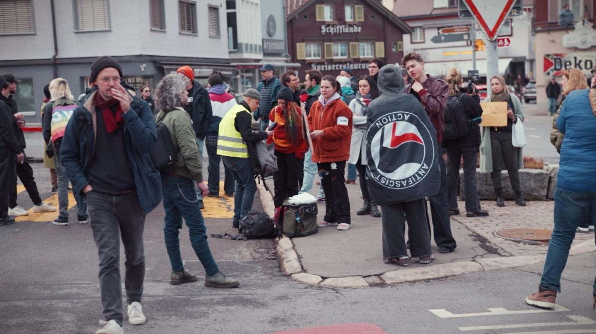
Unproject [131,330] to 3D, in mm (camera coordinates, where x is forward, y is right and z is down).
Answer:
(5715, -1260, 1233)

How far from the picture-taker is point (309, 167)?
11.2m

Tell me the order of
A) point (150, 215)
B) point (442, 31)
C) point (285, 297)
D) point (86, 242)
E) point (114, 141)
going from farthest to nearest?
point (442, 31)
point (150, 215)
point (86, 242)
point (285, 297)
point (114, 141)

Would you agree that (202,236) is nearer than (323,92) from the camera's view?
Yes

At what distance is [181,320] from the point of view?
588 centimetres

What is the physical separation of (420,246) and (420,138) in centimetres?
108

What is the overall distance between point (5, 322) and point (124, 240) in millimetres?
1155

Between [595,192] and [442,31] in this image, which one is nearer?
[595,192]

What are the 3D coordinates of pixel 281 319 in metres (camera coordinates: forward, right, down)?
(5.89, -0.13, 1.19)

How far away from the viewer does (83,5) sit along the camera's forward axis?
102 feet

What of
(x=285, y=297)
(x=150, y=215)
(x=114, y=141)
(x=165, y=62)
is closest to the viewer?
(x=114, y=141)

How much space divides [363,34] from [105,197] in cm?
6151

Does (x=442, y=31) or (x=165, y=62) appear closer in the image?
(x=442, y=31)

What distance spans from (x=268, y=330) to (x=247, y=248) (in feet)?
10.5

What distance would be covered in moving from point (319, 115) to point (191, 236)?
126 inches

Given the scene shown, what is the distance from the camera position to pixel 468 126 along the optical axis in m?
9.66

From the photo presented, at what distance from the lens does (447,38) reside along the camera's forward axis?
16984mm

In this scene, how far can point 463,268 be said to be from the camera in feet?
24.1

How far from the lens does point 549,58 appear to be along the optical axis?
128 ft

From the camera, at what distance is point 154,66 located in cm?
3103

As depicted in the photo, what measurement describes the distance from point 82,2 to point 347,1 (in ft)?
122

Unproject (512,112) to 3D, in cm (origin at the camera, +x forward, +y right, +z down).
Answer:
(1083, 307, -78)

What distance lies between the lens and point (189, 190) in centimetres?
681
